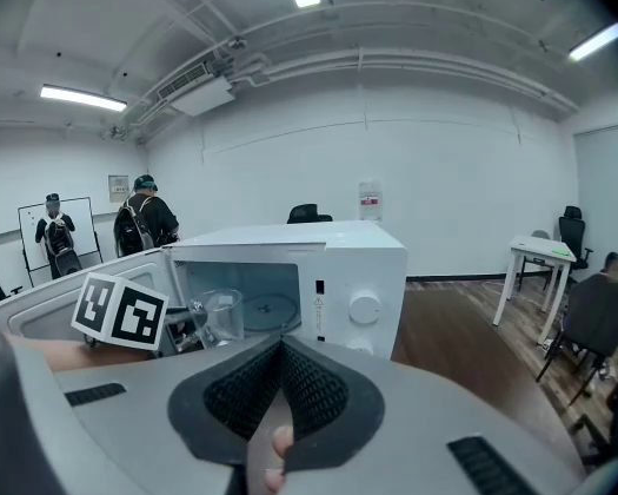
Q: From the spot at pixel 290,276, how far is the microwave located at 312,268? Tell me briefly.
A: Going straight from the spot at pixel 290,276 to the microwave located at 312,268 covers 0.29 m.
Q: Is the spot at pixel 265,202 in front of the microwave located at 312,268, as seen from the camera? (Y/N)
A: N
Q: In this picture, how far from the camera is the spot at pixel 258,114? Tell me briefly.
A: The spot at pixel 258,114 is at a depth of 2.21 m.
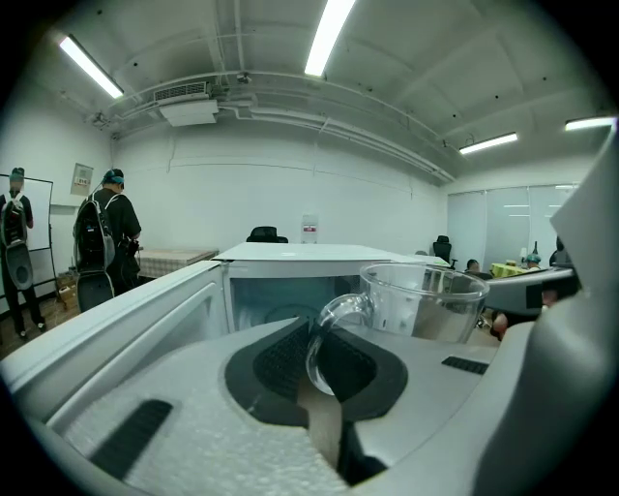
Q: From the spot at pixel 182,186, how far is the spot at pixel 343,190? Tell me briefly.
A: Going straight from the spot at pixel 182,186 to the spot at pixel 343,190 covers 2.79 m.
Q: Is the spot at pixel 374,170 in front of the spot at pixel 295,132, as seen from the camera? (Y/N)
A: N
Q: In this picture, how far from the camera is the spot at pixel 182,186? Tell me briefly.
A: The spot at pixel 182,186 is at a depth of 1.87 m.
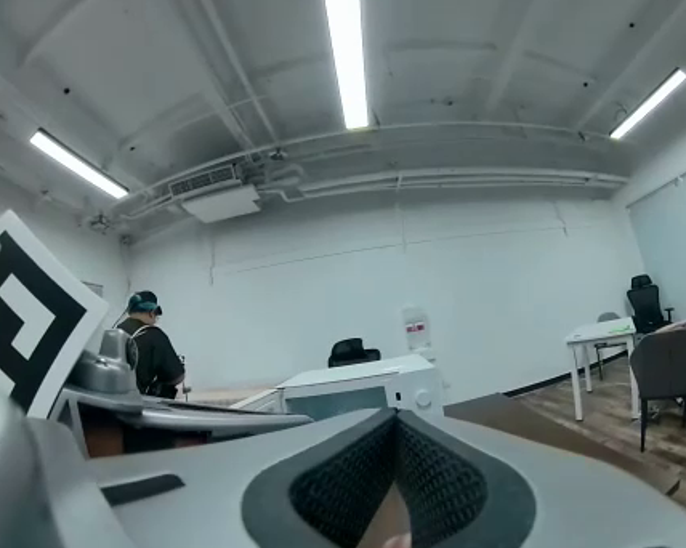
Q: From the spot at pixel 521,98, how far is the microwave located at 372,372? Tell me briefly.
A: Going straight from the spot at pixel 521,98 to the microwave located at 372,372 covers 3.71 m.
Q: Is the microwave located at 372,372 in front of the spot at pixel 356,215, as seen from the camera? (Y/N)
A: Y
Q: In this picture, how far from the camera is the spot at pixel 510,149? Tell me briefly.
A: The spot at pixel 510,149 is at a depth of 2.69 m.
